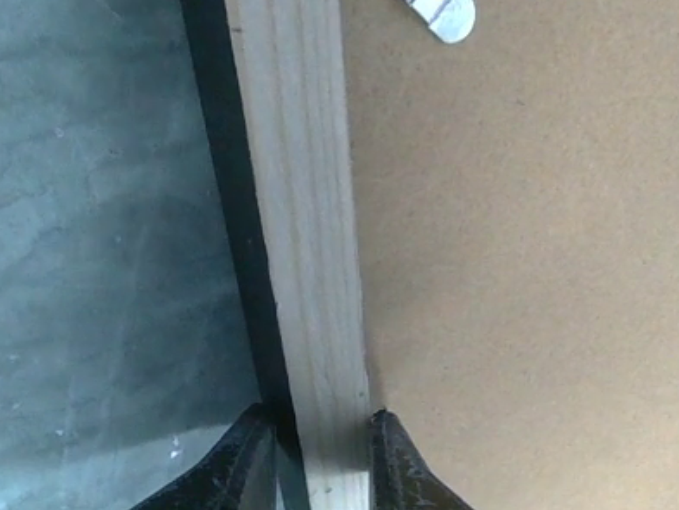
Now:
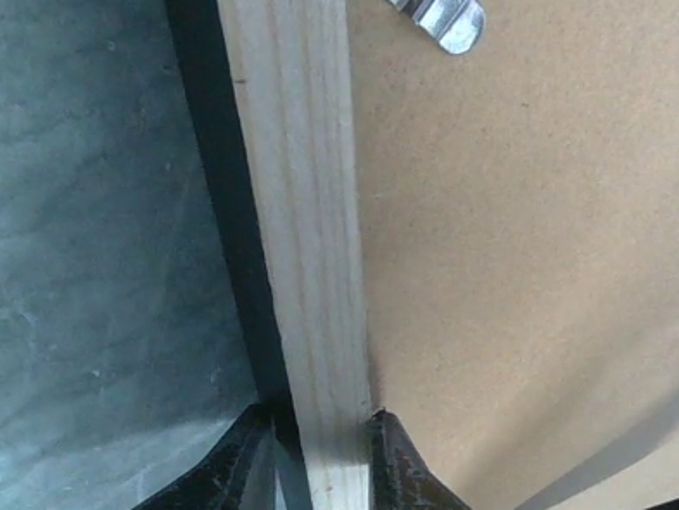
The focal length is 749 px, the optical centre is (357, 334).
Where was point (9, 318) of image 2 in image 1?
out of view
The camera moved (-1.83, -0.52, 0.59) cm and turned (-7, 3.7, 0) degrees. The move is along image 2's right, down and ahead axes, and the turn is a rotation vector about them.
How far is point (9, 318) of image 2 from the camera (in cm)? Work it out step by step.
Same point in image 1: out of view, so can't triangulate
Estimated depth: about 11.1 cm
